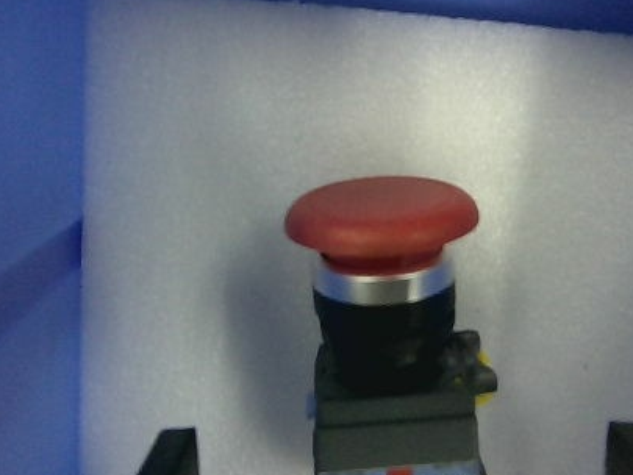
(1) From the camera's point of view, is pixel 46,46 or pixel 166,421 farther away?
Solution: pixel 166,421
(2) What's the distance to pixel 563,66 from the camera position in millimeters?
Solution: 164
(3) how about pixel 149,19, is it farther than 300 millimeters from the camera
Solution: no
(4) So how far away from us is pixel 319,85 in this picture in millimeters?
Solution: 167
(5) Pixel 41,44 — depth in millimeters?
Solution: 142
